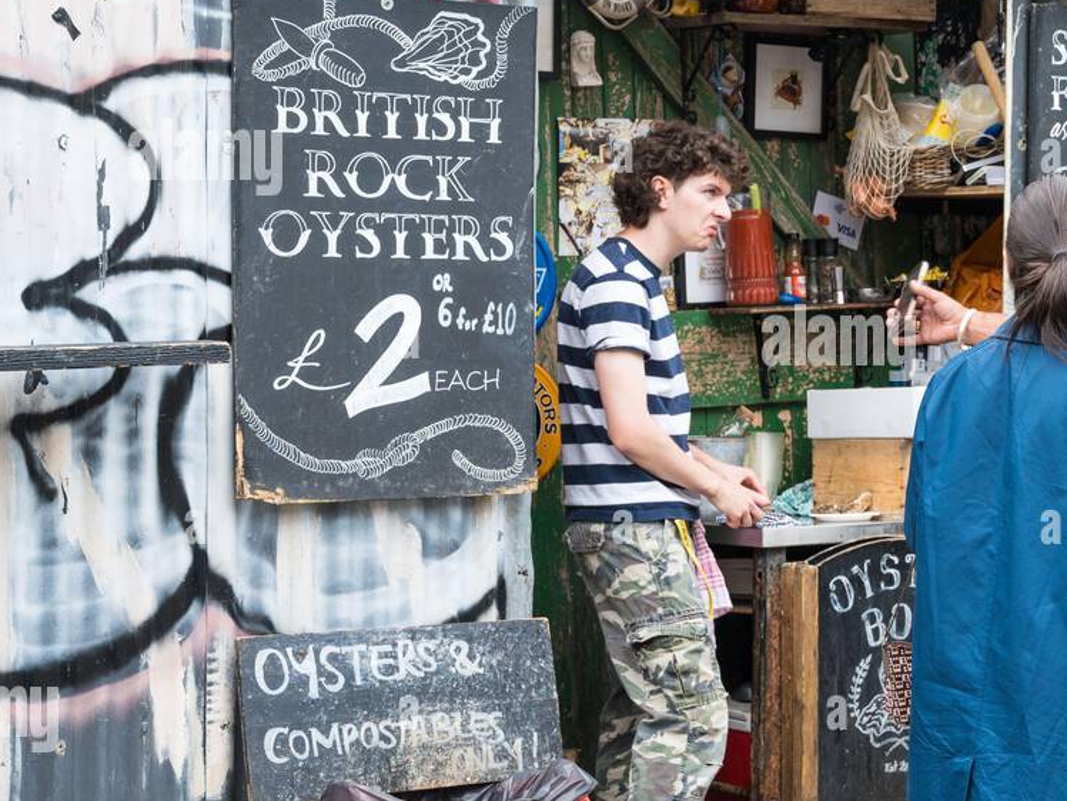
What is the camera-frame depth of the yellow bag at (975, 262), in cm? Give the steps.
Edge pixels: (994, 220), (996, 312)
Actual span across the view: about 31.0 cm
Apparent span = sqrt((996 - 994)^2 + (312 - 220)^2) = 92 px
Focal length: about 2190 px
Depth = focal length * actual span / apparent span = 2190 * 31.0 / 92 = 737.9 cm
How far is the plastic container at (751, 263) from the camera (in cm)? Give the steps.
Edge pixels: (747, 208), (755, 306)
Actual span across the view: about 31.7 cm
Apparent span = sqrt((755 - 747)^2 + (306 - 208)^2) = 98 px
Depth = focal length * actual span / apparent span = 2190 * 31.7 / 98 = 708.4 cm
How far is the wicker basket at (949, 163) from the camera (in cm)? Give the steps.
Edge pixels: (908, 167), (1003, 161)
Actual span across the view: about 30.5 cm
Apparent span = sqrt((1003 - 908)^2 + (167 - 161)^2) = 95 px
Depth = focal length * actual span / apparent span = 2190 * 30.5 / 95 = 703.1 cm
